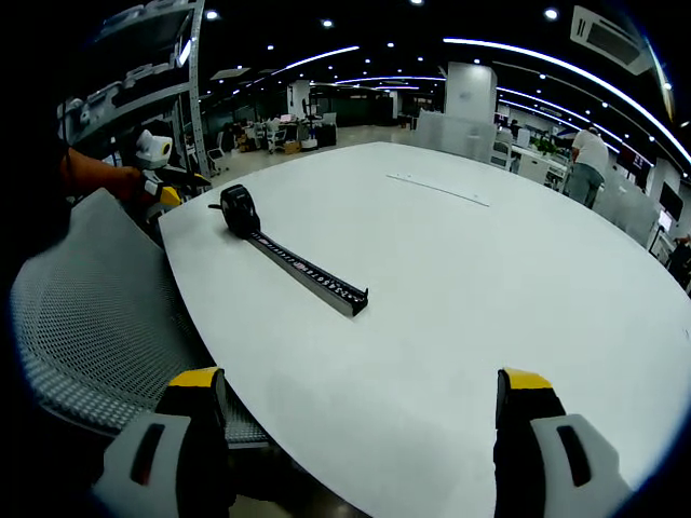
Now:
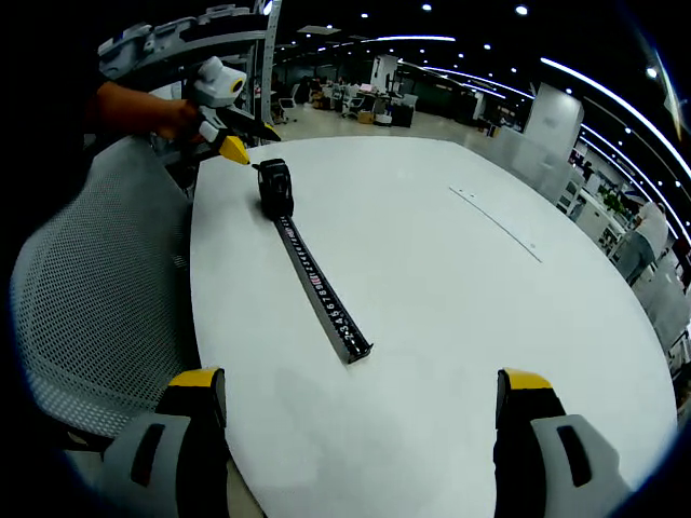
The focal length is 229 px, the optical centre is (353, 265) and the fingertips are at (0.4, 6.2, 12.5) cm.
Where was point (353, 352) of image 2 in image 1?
[353, 303]
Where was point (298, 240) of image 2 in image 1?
[273, 244]
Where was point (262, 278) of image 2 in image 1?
[251, 279]
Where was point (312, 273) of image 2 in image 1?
[295, 262]
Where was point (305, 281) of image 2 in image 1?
[289, 269]
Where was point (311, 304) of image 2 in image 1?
[302, 285]
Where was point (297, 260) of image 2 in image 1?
[277, 258]
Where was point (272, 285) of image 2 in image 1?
[261, 281]
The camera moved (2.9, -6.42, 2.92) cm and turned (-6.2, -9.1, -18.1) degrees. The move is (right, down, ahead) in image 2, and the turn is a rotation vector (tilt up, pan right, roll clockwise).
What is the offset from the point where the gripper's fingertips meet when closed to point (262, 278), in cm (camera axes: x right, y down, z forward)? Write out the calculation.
Match in image 1: (251, 279)
Lens distortion: small
With the camera's turn undone = (251, 279) rotated by (6.2, 9.1, 18.1) degrees = (295, 229)
Disparity in y = 229 - 278 = -49 px
Pixels from centre = 229 - 265 = -36 px
Depth = (focal length * move down - pixels from centre * move ahead) / disparity = (229 * (-6.42) - (-36) * 2.92) / (-49) = (-1470.18 - (-105.12)) / (-49) = -1365.06 / (-49) = 27.9 cm
Right of the camera: about -11.7 cm
Down from the camera: about 1.7 cm
Offset = (right, down, depth) - fingertips = (-11.7, 1.7, 27.9) - (0.4, 6.2, 12.5) = (-12.1, -4.5, 15.4) cm
Between the fingers? no
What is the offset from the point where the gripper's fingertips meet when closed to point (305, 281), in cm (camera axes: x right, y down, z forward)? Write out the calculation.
Match in image 1: (289, 269)
Lens distortion: small
With the camera's turn undone = (289, 269) rotated by (6.2, 9.1, 18.1) degrees = (332, 231)
Disparity in y = 231 - 281 = -50 px
Pixels from centre = 231 - 265 = -34 px
Depth = (focal length * move down - pixels from centre * move ahead) / disparity = (229 * (-6.42) - (-34) * 2.92) / (-50) = (-1470.18 - (-99.28)) / (-50) = -1370.9 / (-50) = 27.4 cm
Right of the camera: about -5.9 cm
Down from the camera: about 1.9 cm
Offset = (right, down, depth) - fingertips = (-5.9, 1.9, 27.4) - (0.4, 6.2, 12.5) = (-6.3, -4.3, 14.9) cm
Between the fingers? no
